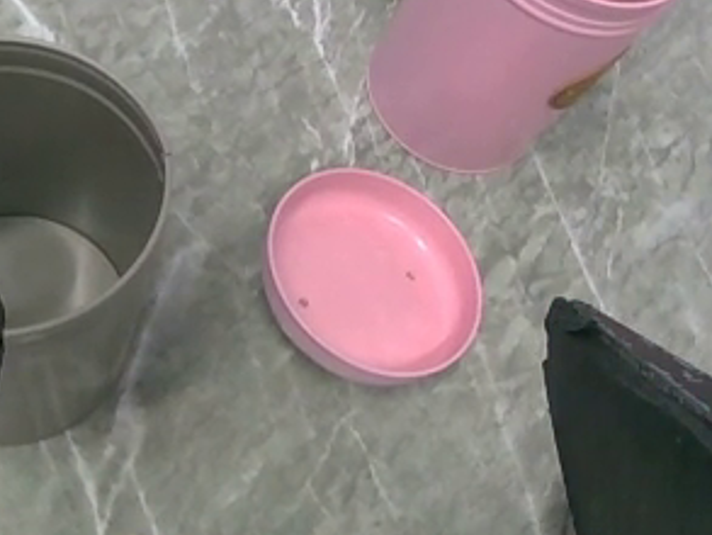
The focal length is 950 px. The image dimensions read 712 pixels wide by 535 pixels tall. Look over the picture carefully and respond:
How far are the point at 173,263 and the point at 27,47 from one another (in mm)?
166

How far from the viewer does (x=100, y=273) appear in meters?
0.44

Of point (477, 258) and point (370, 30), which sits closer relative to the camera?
point (477, 258)

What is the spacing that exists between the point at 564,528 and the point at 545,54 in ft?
0.74

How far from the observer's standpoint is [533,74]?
438 mm

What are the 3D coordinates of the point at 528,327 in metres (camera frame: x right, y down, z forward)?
(0.089, 0.030, 0.504)

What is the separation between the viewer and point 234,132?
493 millimetres

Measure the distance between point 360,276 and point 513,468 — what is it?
119 millimetres

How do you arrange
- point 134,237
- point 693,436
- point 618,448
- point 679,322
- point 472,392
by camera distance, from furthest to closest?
1. point 679,322
2. point 472,392
3. point 134,237
4. point 618,448
5. point 693,436

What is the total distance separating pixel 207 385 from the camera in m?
0.44

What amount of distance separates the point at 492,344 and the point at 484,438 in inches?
1.94

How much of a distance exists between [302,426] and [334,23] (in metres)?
0.23

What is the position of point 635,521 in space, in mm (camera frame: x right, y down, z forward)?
(32, 29, 112)

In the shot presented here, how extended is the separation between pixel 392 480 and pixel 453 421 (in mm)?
43

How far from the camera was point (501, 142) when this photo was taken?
0.50 meters

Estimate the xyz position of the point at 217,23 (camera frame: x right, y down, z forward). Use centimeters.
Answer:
(-7.6, -13.5, 51.4)

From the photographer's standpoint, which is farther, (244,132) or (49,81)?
(244,132)

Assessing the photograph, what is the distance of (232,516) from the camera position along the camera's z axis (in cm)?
42.5

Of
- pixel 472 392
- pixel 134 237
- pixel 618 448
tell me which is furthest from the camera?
pixel 472 392

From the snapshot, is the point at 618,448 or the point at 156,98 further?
the point at 156,98

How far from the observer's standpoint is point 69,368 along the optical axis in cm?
32.9

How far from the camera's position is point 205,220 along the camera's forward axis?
471mm

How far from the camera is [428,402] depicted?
1.548 feet
